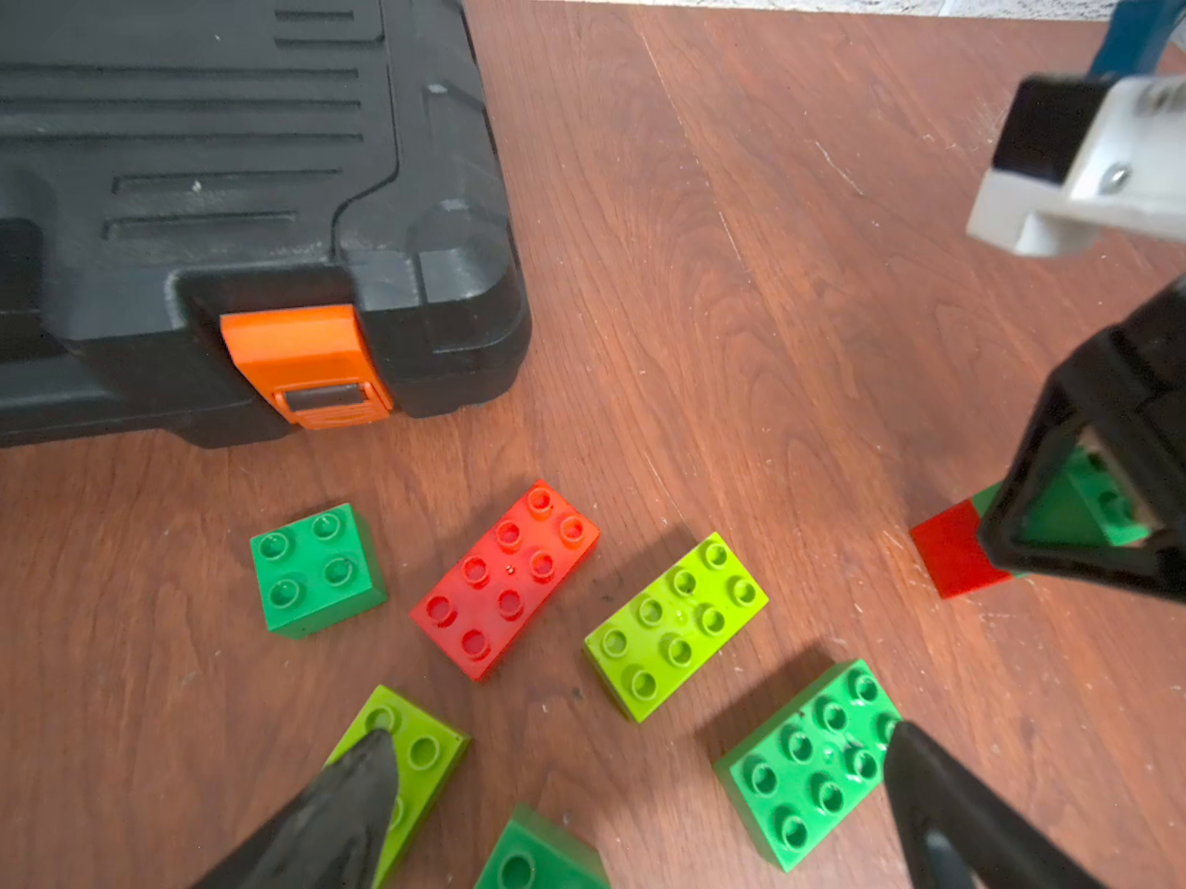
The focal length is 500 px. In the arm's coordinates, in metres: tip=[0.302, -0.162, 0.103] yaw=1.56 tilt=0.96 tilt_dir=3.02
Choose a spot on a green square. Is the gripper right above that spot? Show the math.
Green square: at (317, 568)
Spot straight below the gripper: (607, 739)
Error right in the image ~ -0.102 m
Error up in the image ~ 0.049 m
Image right, in the arm's axes = (cos(yaw), sin(yaw)) = (cos(1.56), sin(1.56)) = (0.011, 1.000)
Image up, in the arm's axes = (-sin(yaw), cos(yaw)) = (-1.000, 0.011)
Move = error right * image right + error up * image up = -0.102 * (0.011, 1.000) + 0.049 * (-1.000, 0.011) = (-0.050, -0.101) m
New position = tip + move = (0.302, -0.162) + (-0.050, -0.101) = (0.252, -0.263) m
Distance to move = sqrt((-0.050)**2 + (-0.101)**2) = 0.113 m
Lined up (within 0.02 m)? 0.113 >= 0.02, so no
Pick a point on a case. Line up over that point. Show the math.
Case: at (176, 194)
Spot straight below the gripper: (607, 739)
Error right in the image ~ -0.139 m
Error up in the image ~ 0.137 m
Image right, in the arm's axes = (cos(yaw), sin(yaw)) = (cos(1.56), sin(1.56)) = (0.011, 1.000)
Image up, in the arm's axes = (-sin(yaw), cos(yaw)) = (-1.000, 0.011)
Move = error right * image right + error up * image up = -0.139 * (0.011, 1.000) + 0.137 * (-1.000, 0.011) = (-0.139, -0.137) m
New position = tip + move = (0.302, -0.162) + (-0.139, -0.137) = (0.163, -0.299) m
Distance to move = sqrt((-0.139)**2 + (-0.137)**2) = 0.195 m
Lined up before moving (within 0.02 m)? 0.195 >= 0.02, so no
